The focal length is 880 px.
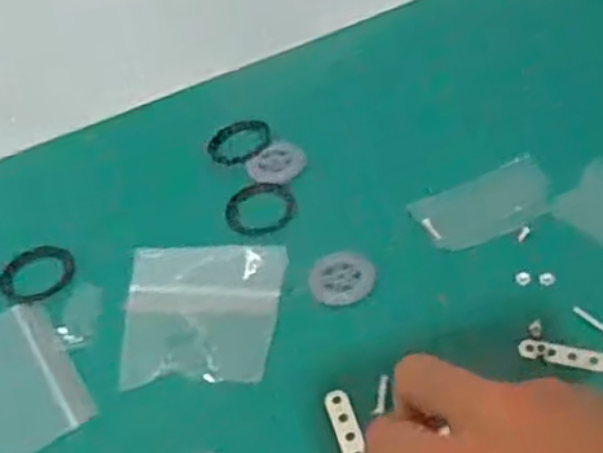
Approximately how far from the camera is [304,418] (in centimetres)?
39.7

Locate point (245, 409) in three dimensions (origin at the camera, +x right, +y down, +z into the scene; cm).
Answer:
(-2.4, 8.2, 40.3)

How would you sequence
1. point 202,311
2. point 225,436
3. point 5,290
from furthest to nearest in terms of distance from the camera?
1. point 5,290
2. point 202,311
3. point 225,436

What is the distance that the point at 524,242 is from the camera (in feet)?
1.435

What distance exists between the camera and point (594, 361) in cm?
39.0

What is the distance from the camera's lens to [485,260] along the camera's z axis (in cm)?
43.7

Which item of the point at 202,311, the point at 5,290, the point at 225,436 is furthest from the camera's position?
the point at 5,290

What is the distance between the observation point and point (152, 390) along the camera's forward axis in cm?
41.4

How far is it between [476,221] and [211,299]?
140 mm

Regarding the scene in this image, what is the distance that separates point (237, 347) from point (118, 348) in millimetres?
59

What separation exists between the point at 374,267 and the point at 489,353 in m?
0.076

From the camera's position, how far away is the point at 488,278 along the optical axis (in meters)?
0.431

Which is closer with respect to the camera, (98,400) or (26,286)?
(98,400)

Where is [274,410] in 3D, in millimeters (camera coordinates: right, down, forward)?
(-11, 83, 401)

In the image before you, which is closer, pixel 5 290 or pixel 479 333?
pixel 479 333

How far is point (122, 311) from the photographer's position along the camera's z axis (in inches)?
17.91

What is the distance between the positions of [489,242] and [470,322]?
48 mm

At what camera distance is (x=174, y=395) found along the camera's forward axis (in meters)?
0.411

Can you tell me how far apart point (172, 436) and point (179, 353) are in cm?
4.2

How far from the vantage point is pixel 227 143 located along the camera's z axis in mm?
523

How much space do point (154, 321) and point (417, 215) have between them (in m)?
0.142

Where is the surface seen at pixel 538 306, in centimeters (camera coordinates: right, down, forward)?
(11.5, 3.9, 41.5)

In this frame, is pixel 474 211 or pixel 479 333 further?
pixel 474 211
